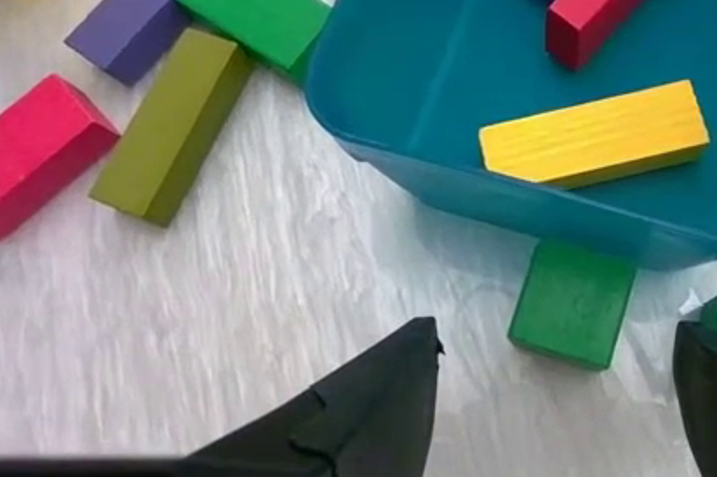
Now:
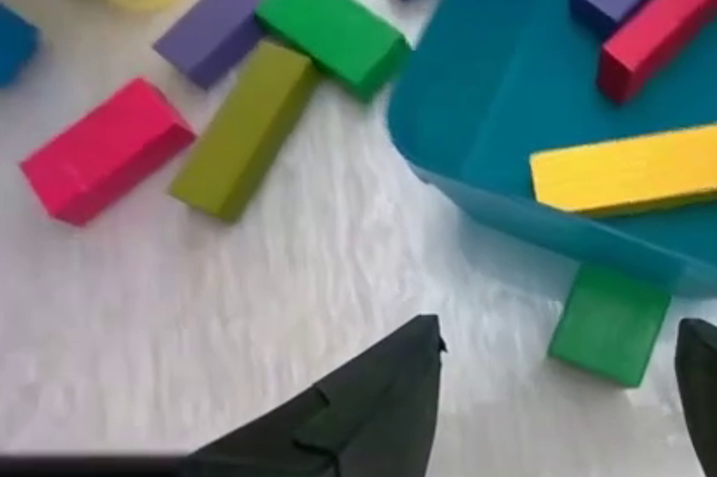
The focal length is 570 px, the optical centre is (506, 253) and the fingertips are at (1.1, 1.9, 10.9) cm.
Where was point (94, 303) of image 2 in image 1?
[15, 323]
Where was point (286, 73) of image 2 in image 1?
[212, 62]
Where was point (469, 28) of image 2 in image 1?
out of view
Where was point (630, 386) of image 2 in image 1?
[601, 368]
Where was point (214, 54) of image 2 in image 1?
[133, 47]
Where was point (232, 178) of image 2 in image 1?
[160, 178]
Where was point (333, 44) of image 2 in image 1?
[263, 28]
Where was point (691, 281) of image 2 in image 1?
[658, 249]
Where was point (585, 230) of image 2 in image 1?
[543, 204]
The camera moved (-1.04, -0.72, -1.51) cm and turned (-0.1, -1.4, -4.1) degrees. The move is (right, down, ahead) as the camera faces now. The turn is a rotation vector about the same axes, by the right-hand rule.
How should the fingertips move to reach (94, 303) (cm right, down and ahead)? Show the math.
Match in image 1: (15, 323)
Lens distortion: small
Without the rotation = (15, 323) rotated by (0.1, 1.4, 4.1) degrees = (35, 287)
Parallax in x = 35 - 94 = -59 px
Pixels from centre = 35 - 506 = -471 px
Depth = (focal length · move right - pixels from centre · move ahead) / parallax = (570 · (-1.04) - (-471) · (-1.51)) / (-59) = (-592.8 - 711.21) / (-59) = -1304.01 / (-59) = 22.1 cm
Right of the camera ≈ -16.2 cm
Down from the camera ≈ 2.0 cm
Offset = (right, down, depth) - fingertips = (-16.2, 2.0, 22.1) - (1.1, 1.9, 10.9) = (-17.3, 0.1, 11.2) cm
Between the fingers? no
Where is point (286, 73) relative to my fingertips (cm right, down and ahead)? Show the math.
Match in image 1: (212, 62)
Lens distortion: small
Without the rotation = (212, 62) rotated by (0.1, 1.4, 4.1) degrees = (243, 43)
Parallax in x = 243 - 286 = -43 px
Pixels from centre = 243 - 506 = -263 px
Depth = (focal length · move right - pixels from centre · move ahead) / parallax = (570 · (-1.04) - (-263) · (-1.51)) / (-43) = (-592.8 - 397.13) / (-43) = -989.93 / (-43) = 23.0 cm
Right of the camera = (x - centre x) · depth / focal length = (286 - 506) · 23.0 / 570 = -8.9 cm
Down from the camera = (y - centre y) · depth / focal length = (73 - 253) · 23.0 / 570 = -7.3 cm
Offset = (right, down, depth) - fingertips = (-8.9, -7.3, 23.0) - (1.1, 1.9, 10.9) = (-10.0, -9.2, 12.1) cm
Between the fingers? no
